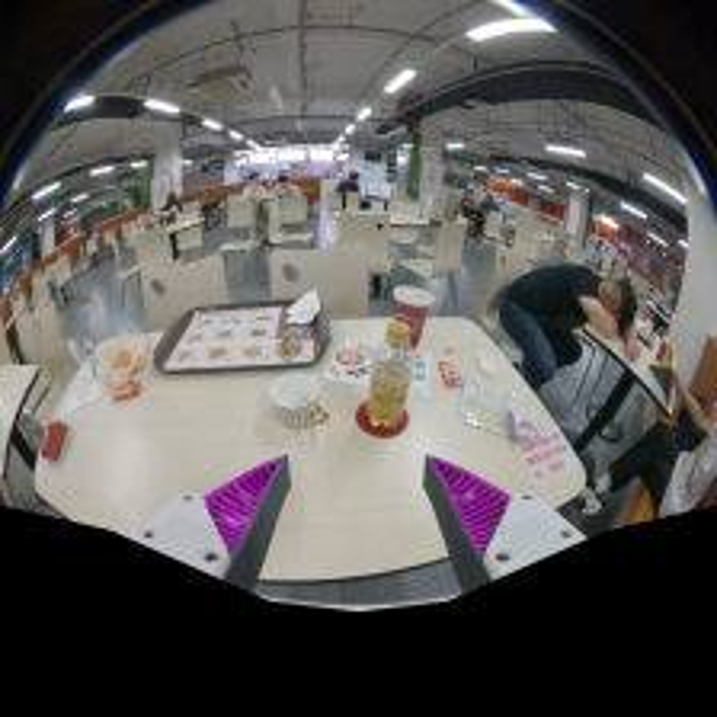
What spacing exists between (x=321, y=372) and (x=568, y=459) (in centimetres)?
52.2

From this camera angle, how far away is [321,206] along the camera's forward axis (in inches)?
216.16

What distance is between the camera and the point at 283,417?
0.42m

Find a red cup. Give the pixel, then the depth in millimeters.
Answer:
[411,312], 576 millimeters

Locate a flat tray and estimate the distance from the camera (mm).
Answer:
(225, 337), 624 mm

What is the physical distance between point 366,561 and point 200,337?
61.7 cm

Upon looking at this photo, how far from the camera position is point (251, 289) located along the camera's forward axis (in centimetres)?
270.4

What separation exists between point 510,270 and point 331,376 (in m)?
1.30

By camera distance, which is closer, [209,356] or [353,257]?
[209,356]

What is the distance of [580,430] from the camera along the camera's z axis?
55.25 inches

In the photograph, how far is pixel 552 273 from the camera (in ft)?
3.40

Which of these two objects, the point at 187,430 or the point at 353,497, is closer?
the point at 353,497

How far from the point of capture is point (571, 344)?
1191 millimetres

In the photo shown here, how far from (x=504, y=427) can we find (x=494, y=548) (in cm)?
46.0

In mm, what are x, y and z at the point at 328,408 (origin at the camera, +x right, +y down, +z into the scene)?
(-56, 89, 482)

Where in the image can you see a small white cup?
(296, 404)

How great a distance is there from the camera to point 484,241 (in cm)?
386.4

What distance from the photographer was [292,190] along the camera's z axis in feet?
13.16

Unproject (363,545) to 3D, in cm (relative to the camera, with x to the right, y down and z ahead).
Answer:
(0.4, 23.4, 28.8)

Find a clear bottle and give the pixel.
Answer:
(388,392)

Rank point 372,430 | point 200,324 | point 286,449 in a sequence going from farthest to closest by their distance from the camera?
point 200,324 → point 372,430 → point 286,449
